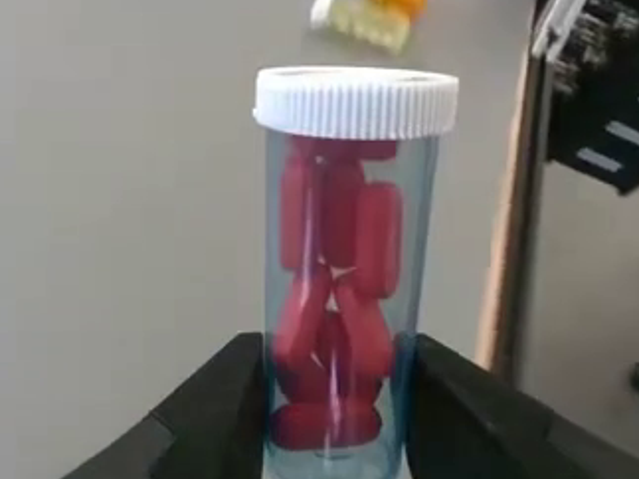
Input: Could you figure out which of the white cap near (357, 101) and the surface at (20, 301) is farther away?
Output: It would be the surface at (20, 301).
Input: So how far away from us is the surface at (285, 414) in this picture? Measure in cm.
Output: Its depth is about 9.4 cm.
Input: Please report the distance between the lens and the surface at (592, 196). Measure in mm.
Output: About 1683 mm from the camera.
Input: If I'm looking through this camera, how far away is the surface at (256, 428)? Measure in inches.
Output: Roughly 3.3 in from the viewpoint.
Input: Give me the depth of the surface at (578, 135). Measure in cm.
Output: It's 66.9 cm away.
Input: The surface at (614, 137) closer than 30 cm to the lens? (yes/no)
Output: no
